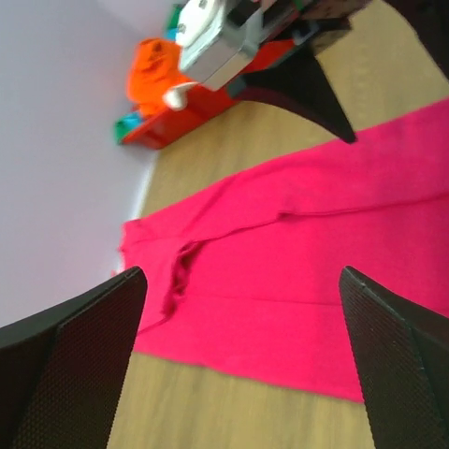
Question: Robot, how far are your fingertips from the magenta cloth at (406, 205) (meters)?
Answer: 0.243 m

